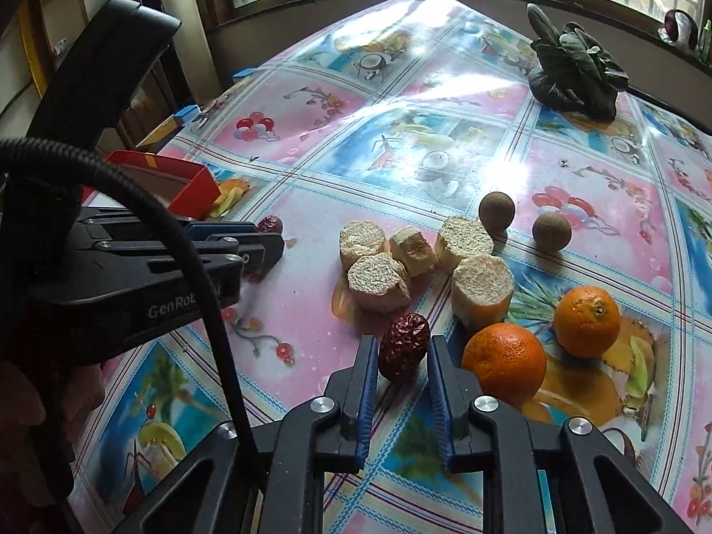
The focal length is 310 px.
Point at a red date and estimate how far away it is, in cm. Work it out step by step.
Pixel: (403, 345)
Opposite edges: (385, 377), (421, 316)
Size in the image = sqrt((421 - 385)^2 + (377 - 316)^2) = 71 px
Real size: about 2.9 cm
Depth = focal length * real size / size in the image = 310 * 2.9 / 71 = 12.7 cm
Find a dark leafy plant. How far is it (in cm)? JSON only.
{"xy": [578, 77], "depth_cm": 25.5}
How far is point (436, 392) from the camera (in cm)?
9.2
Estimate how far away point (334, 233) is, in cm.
18.5
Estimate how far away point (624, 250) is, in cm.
16.0
